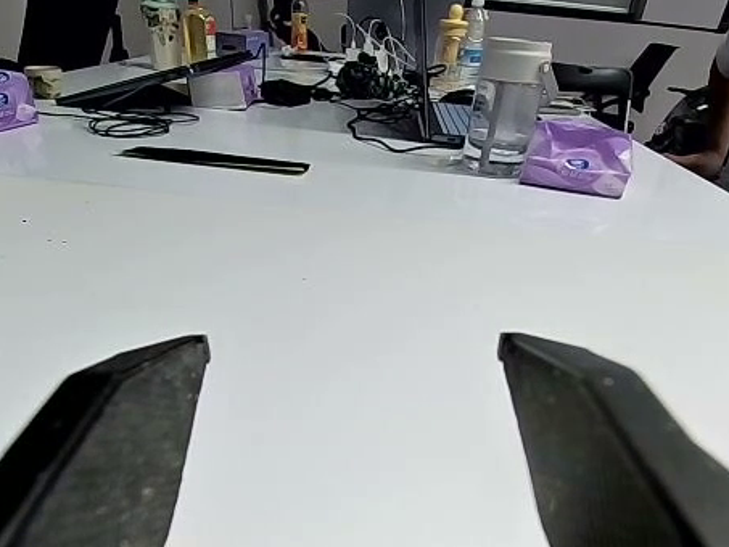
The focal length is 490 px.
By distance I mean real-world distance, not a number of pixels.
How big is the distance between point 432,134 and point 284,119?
0.244m

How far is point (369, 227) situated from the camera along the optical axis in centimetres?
45.5

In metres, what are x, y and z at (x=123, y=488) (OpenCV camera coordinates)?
(-0.034, 0.030, 0.067)

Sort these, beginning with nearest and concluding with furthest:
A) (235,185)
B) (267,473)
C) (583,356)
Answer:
(583,356)
(267,473)
(235,185)

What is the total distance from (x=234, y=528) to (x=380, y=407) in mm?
92

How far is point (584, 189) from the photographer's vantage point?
0.612 metres

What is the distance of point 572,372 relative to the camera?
0.071 metres

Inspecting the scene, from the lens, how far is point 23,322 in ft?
0.926

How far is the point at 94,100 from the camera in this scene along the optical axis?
30.14 inches

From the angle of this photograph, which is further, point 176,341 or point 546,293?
point 546,293

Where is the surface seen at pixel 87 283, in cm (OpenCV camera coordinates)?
(-18.2, 0.8, 32.5)

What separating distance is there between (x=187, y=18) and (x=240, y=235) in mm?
882

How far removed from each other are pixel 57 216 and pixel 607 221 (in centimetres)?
53.4

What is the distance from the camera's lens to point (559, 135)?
623mm

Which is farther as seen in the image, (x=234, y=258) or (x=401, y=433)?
(x=234, y=258)

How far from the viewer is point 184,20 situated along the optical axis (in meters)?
1.094

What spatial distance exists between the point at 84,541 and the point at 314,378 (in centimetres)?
20.4

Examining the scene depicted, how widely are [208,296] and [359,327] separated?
0.337 feet

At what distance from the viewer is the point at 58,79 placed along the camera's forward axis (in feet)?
2.673

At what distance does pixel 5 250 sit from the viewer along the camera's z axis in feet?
1.161

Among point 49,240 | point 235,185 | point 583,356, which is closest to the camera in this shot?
point 583,356

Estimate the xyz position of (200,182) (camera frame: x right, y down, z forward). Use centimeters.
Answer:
(-16.9, -9.2, 51.8)

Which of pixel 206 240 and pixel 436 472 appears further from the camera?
pixel 206 240
